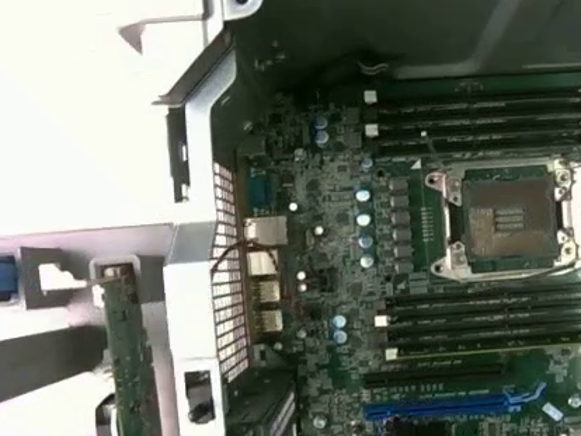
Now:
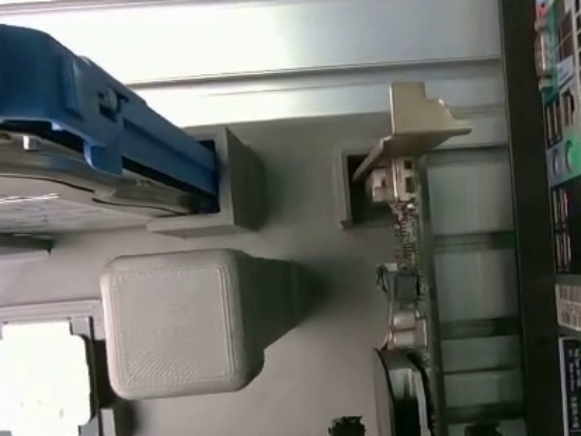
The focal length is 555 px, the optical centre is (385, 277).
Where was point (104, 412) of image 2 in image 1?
out of view
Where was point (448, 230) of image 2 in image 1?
hidden
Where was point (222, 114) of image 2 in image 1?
[43, 223]
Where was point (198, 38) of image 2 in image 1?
[26, 171]
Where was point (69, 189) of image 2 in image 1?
out of view
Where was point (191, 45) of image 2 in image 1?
[21, 176]
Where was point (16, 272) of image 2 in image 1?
out of view
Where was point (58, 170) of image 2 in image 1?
out of view
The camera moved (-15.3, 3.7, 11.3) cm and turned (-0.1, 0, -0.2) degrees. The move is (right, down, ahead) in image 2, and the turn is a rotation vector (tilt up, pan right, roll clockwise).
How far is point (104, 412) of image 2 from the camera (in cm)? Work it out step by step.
In image 1: out of view, so can't triangulate
Depth ≈ 23.7 cm
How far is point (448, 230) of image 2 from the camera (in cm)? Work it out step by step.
In image 1: hidden, so can't triangulate
Depth ≈ 25.1 cm
